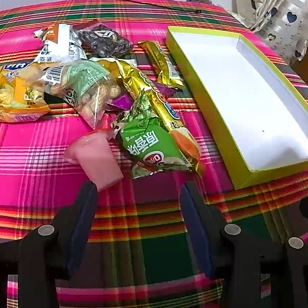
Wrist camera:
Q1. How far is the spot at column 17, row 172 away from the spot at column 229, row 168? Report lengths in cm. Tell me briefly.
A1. Approximately 20.2 cm.

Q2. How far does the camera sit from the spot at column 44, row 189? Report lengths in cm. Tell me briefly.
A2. Looks like 17.7 cm.

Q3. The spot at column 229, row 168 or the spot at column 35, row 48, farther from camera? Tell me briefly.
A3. The spot at column 35, row 48 is the more distant one.

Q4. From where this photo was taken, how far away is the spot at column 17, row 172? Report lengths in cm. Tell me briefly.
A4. Close to 18.1 cm.

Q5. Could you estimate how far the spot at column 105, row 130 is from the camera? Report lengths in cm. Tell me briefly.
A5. The camera is 17.8 cm from the spot at column 105, row 130.

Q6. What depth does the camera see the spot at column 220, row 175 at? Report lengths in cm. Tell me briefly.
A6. Maybe 21.0 cm.

